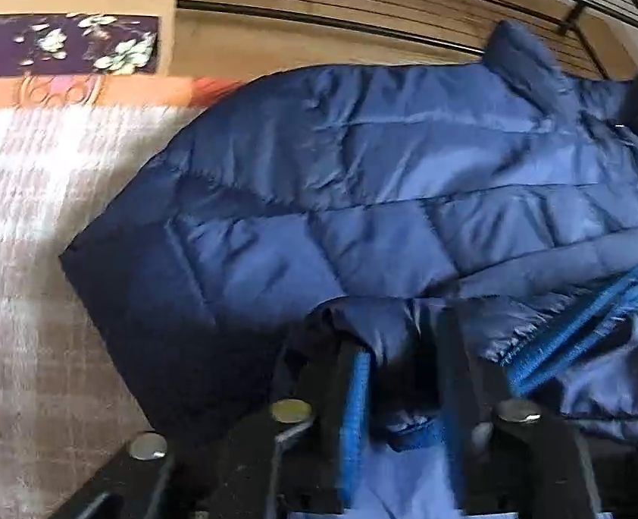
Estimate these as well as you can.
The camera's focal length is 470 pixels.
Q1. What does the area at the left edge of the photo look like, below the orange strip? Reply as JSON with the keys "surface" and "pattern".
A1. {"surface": "pale fabric", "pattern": "checked"}

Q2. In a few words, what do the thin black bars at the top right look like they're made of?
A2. Metal, probably dark-painted wire

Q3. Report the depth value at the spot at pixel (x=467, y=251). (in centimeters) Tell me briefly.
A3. Maybe 20 centimetres.

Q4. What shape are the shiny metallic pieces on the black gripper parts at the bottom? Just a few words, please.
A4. Round, like flat discs

